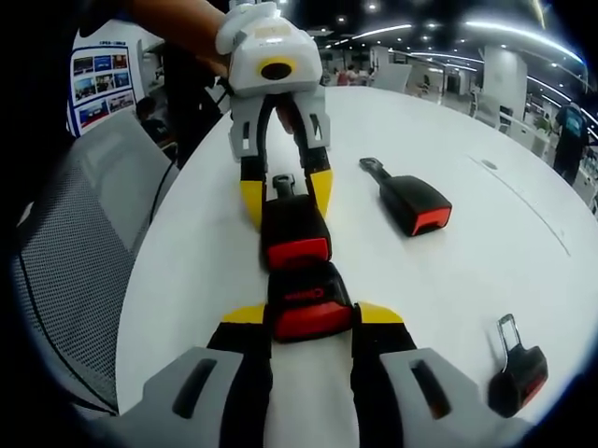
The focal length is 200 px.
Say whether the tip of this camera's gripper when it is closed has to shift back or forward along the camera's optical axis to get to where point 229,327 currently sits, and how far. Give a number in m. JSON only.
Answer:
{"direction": "back", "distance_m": 0.049}

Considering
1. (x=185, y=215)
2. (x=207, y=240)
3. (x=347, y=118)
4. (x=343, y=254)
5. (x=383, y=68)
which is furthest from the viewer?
(x=383, y=68)

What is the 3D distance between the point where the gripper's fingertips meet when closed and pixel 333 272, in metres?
0.033

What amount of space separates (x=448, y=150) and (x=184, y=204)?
499mm

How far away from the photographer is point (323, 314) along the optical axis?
0.337 ft

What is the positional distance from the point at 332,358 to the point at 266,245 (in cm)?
8.9

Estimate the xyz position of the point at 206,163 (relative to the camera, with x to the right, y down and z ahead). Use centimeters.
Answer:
(-20.3, -12.1, 36.0)

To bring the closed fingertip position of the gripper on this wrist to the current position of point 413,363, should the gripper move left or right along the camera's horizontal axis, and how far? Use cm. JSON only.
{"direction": "right", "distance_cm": 3.5}

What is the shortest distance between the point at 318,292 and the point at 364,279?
4.7 centimetres

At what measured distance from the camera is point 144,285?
0.484ft

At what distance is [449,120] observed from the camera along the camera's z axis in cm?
50.0

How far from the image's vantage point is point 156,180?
0.287m

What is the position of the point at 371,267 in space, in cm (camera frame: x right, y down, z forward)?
(5.3, 3.6, 14.7)

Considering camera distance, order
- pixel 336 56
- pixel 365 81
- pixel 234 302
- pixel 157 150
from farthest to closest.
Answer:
1. pixel 336 56
2. pixel 365 81
3. pixel 157 150
4. pixel 234 302

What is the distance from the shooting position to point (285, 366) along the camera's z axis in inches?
3.84

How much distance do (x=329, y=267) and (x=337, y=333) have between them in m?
0.045

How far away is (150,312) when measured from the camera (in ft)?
0.409

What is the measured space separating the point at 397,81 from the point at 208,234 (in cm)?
158.7

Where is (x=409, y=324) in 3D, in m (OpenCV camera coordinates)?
(0.071, 0.069, 0.107)

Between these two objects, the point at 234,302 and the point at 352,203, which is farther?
the point at 352,203

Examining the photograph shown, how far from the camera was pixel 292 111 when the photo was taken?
6.65 inches

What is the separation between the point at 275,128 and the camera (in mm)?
484

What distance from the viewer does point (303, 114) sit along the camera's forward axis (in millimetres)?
164

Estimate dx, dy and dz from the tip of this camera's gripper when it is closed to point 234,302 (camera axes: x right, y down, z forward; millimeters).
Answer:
(-57, 0, 9)

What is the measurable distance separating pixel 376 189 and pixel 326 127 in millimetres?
100

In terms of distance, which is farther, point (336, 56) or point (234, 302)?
point (336, 56)

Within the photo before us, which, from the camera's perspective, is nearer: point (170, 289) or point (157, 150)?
point (170, 289)
